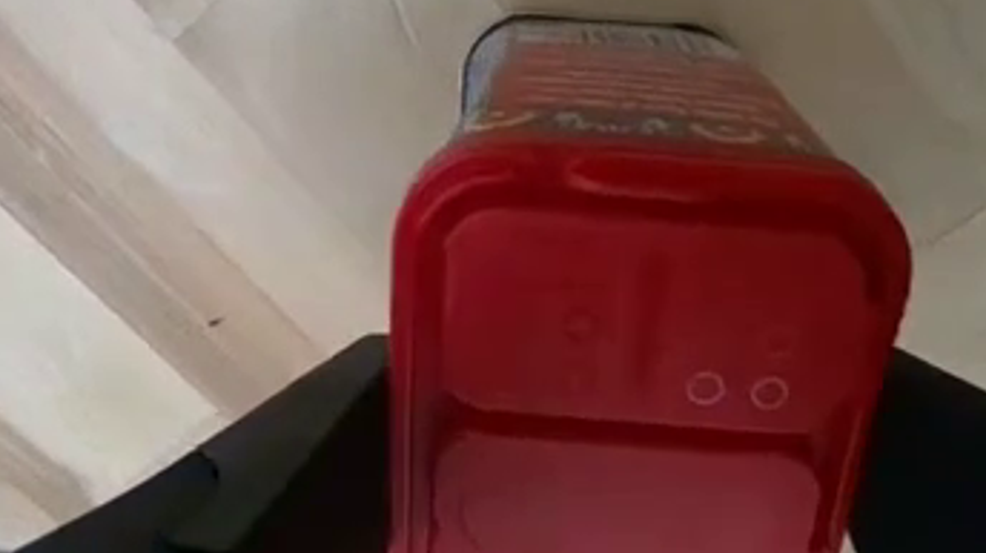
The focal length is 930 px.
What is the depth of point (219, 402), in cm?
18.2
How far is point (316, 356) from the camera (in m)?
0.178
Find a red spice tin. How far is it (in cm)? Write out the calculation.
Pixel: (652, 259)
Edge pixels: (392, 353), (879, 385)
Apparent size = sqrt((879 - 392)^2 + (385 - 353)^2) = 488 px
Actual size ≈ 4.5 cm
Distance = focal length * actual size / apparent size = 930 * 4.5 / 488 = 8.6 cm
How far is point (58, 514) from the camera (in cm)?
19.3
